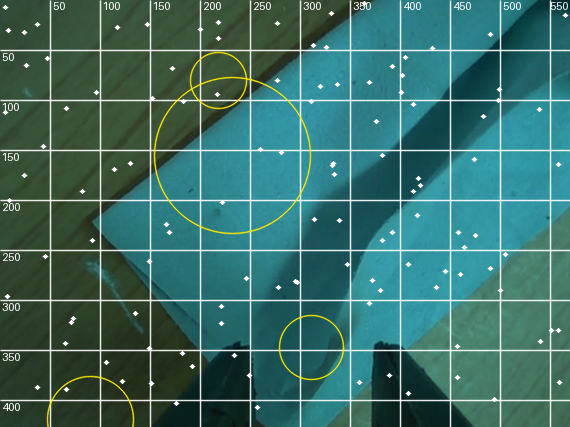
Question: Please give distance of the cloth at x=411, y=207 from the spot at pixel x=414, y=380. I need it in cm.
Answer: About 4.6cm.

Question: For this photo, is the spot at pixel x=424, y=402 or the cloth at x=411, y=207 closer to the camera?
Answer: The spot at pixel x=424, y=402.

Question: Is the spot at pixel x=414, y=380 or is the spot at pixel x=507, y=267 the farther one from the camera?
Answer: The spot at pixel x=507, y=267.

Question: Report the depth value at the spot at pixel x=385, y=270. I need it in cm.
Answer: About 11.1cm.

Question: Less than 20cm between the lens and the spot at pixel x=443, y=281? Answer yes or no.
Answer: Yes.

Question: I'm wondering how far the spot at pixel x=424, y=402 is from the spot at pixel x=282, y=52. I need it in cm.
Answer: About 7.9cm.

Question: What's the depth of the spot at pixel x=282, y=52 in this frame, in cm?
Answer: About 11.2cm.

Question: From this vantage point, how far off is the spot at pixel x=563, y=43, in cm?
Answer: About 9.9cm.

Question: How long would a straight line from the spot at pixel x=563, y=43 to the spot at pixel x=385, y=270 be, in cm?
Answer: About 6.1cm.

